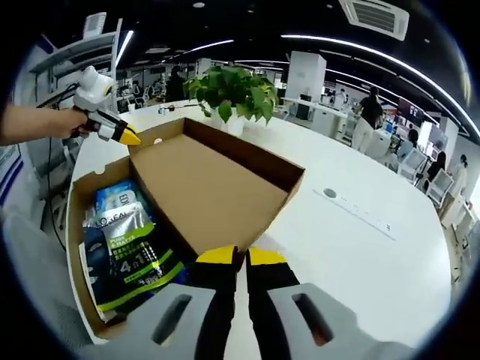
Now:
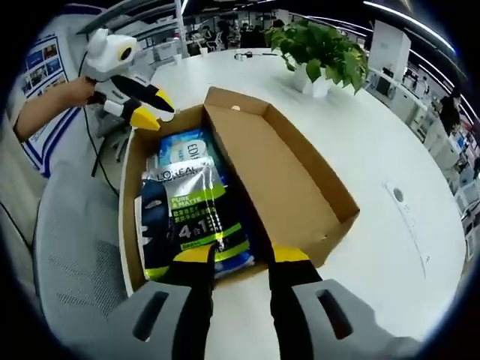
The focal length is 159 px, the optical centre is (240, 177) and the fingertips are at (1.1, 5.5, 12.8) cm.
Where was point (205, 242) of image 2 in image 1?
[144, 272]
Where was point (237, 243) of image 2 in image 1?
[172, 267]
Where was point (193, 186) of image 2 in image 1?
[127, 227]
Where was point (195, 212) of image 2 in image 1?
[131, 248]
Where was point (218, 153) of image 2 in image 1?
[145, 197]
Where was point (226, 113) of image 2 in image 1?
[149, 152]
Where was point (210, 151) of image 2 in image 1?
[139, 198]
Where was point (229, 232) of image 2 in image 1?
[163, 258]
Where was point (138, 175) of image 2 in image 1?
[79, 224]
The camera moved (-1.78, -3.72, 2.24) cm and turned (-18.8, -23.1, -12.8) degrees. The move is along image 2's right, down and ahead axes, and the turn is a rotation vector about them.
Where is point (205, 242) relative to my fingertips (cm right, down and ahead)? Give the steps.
Match in image 1: (144, 272)
Lens distortion: too large to triangulate
Depth by eye ≈ 15.7 cm
Right of the camera ≈ -3.8 cm
Down from the camera ≈ 7.0 cm
From the fingertips = (right, down, depth) − fingertips = (-3.8, 7.0, 15.7) − (1.1, 5.5, 12.8) = (-4.9, 1.5, 2.9) cm
Is that point where the fingertips would close? no
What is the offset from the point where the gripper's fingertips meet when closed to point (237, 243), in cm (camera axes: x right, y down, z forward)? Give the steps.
Match in image 1: (172, 267)
Lens distortion: too large to triangulate
Depth by eye ≈ 15.4 cm
Right of the camera ≈ -0.3 cm
Down from the camera ≈ 6.8 cm
From the fingertips = (right, down, depth) − fingertips = (-0.3, 6.8, 15.4) − (1.1, 5.5, 12.8) = (-1.4, 1.3, 2.6) cm
Is that point where the fingertips would close? no
